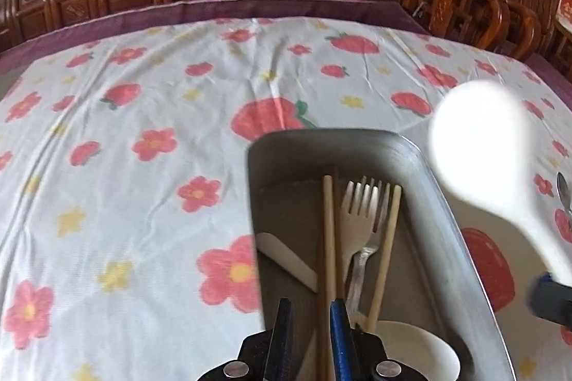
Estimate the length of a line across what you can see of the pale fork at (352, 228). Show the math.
Actual size ≈ 2.2 cm
Endpoints: (340, 227), (372, 232)
Apparent size = √((372 − 340)² + (232 − 227)²) = 32 px
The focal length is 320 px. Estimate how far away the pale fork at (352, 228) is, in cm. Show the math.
Depth = focal length × actual size ÷ apparent size = 320 × 2.2 ÷ 32 = 22.0 cm
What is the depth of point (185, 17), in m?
0.705
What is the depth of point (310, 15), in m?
0.761
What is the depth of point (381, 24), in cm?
78.6
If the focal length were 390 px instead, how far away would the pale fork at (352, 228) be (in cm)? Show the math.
Depth = focal length × actual size ÷ apparent size = 390 × 2.2 ÷ 32 = 26.8 cm
